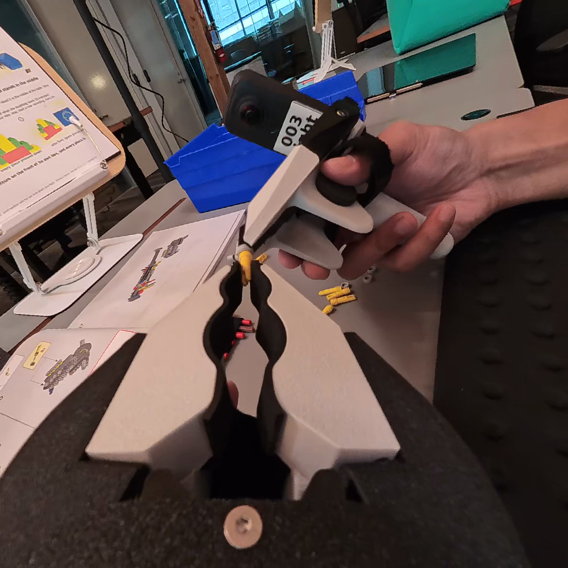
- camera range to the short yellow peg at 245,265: 0.138 meters
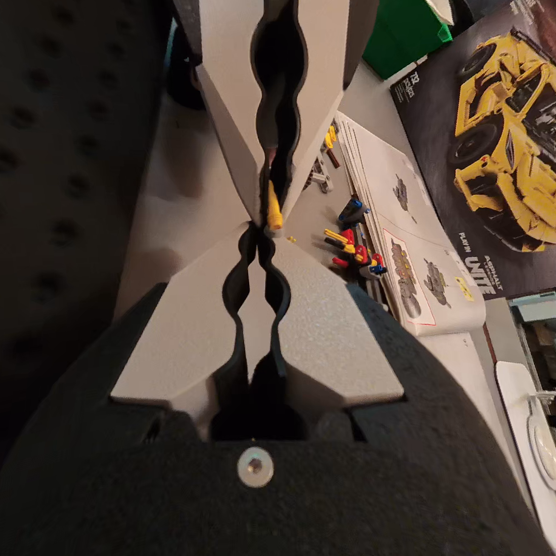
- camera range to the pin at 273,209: 0.120 meters
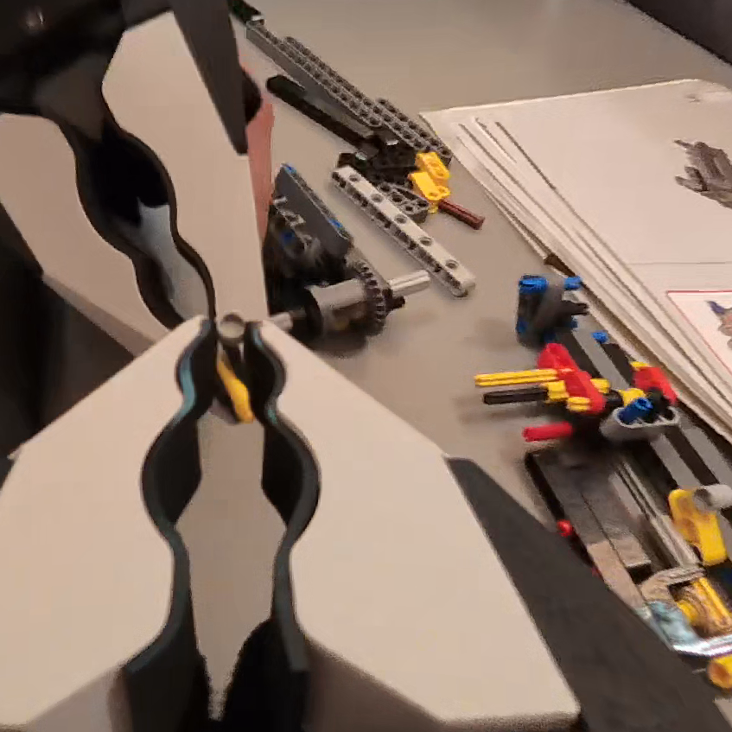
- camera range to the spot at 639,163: 0.384 meters
